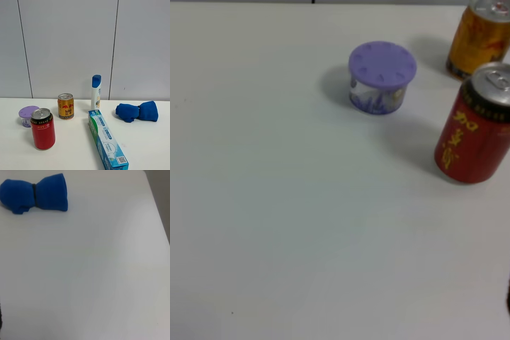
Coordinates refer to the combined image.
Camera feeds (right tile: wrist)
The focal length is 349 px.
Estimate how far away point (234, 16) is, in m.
0.575
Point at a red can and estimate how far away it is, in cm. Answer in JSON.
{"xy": [483, 124], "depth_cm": 32.9}
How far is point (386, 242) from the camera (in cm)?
34.9
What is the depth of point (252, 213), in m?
0.366
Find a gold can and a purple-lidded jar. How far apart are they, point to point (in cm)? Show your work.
Gold can: at (485, 36), depth ~ 43.1 cm
Purple-lidded jar: at (382, 77), depth ~ 41.6 cm
Gap in the image plane ~ 13.9 cm
Depth gap = 43.1 - 41.6 = 1.5 cm
Distance = sqrt(gap in the image plane**2 + depth gap**2) = sqrt(13.9**2 + 1.5**2) = 14.0 cm
